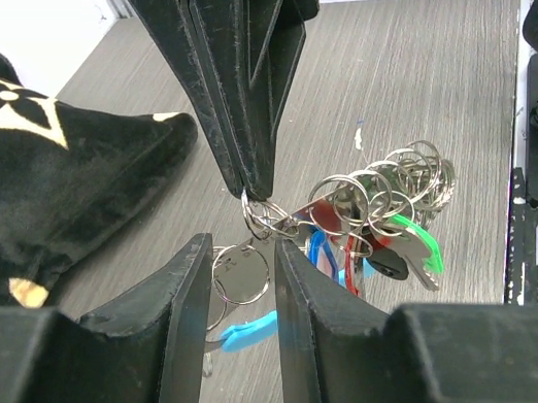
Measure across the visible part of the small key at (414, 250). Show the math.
Actual size: about 1.0 cm
Edge pixels: (405, 260), (423, 242)
Size in the image = sqrt((423 - 405)^2 + (260 - 242)^2) = 25 px
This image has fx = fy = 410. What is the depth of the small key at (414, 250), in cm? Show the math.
Distance from the camera = focal length * actual size / size in the image = 410 * 1.0 / 25 = 16.4 cm
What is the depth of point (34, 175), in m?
0.384
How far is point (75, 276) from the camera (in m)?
0.468
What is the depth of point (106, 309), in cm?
8.0
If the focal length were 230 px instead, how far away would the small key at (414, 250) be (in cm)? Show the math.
Distance from the camera = focal length * actual size / size in the image = 230 * 1.0 / 25 = 9.2 cm
